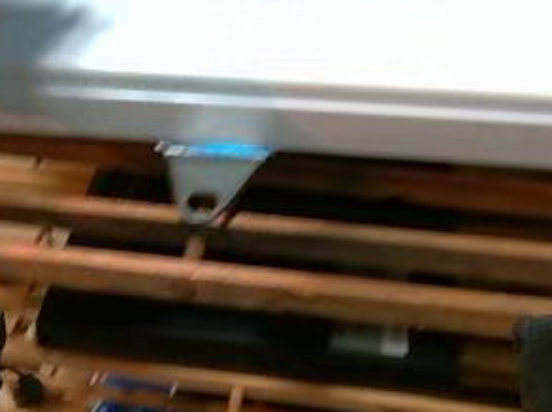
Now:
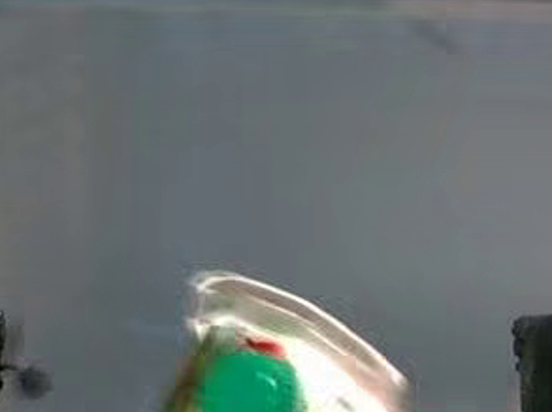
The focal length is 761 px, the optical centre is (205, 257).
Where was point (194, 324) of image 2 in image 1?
out of view
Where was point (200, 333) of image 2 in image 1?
out of view
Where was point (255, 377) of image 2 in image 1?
out of view
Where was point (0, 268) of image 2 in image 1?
out of view
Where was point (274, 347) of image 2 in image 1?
out of view
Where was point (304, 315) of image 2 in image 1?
out of view
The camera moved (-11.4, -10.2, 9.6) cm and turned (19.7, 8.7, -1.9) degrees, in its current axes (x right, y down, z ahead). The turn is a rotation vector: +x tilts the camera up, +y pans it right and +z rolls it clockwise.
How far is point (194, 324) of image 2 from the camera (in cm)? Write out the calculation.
In image 1: out of view, so can't triangulate
Depth ~ 20.9 cm
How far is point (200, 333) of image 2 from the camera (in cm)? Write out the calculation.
In image 1: out of view, so can't triangulate
Depth ~ 20.9 cm
